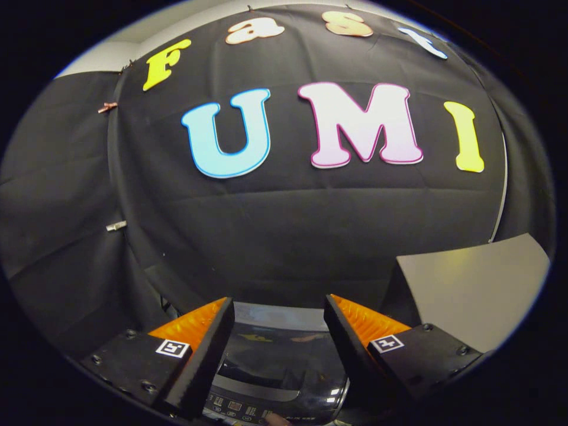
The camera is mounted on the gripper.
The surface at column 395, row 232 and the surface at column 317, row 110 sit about 0.468 m from each other.
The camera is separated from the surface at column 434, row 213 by 0.478 m.
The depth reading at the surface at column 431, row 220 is 0.487 m.
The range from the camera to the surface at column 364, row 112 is 0.438 m.
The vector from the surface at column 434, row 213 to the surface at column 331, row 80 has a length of 0.554 m.
